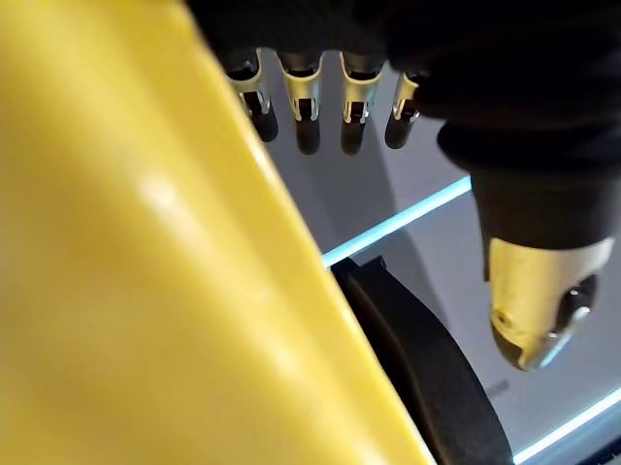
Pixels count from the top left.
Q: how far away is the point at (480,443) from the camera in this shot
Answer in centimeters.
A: 9.2
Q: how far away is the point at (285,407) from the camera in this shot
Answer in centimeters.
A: 6.3
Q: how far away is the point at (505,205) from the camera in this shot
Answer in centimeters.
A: 6.0
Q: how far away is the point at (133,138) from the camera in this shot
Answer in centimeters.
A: 5.4
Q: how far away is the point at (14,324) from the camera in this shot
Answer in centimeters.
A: 5.3
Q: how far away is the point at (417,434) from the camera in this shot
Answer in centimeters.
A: 7.5
